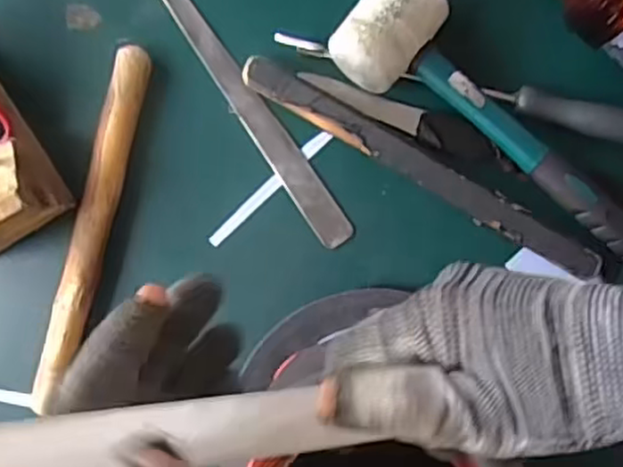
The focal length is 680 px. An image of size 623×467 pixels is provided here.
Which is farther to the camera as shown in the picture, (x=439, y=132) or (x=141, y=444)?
(x=439, y=132)

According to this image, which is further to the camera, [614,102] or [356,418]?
[614,102]

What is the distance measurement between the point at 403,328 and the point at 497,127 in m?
0.238

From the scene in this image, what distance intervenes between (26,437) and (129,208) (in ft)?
0.969

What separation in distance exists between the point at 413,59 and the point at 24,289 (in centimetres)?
30.2

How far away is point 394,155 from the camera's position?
0.449 meters

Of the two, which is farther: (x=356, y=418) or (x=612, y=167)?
(x=612, y=167)

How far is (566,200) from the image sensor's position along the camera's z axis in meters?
0.427

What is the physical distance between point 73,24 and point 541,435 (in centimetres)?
40.7

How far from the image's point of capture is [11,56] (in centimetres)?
48.4

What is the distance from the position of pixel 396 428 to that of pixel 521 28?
1.151ft

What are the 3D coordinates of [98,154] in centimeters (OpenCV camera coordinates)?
(-13.6, -5.0, 46.5)

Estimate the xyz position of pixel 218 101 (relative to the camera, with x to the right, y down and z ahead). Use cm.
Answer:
(-6.0, -8.7, 47.3)

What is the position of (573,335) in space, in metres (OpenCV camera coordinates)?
(0.083, 0.032, 0.209)

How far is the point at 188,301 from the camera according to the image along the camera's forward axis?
9.97 inches

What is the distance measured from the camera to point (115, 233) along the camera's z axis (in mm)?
477

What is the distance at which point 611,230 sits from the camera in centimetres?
42.3

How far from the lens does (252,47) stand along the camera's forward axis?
1.542ft

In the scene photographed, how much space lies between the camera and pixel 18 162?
0.445 m

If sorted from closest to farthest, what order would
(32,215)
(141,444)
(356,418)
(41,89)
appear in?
(141,444) → (356,418) → (32,215) → (41,89)

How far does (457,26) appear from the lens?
484 millimetres

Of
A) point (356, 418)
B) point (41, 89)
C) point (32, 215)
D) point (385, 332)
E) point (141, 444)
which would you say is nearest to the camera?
point (141, 444)

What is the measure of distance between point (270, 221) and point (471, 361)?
0.900 ft
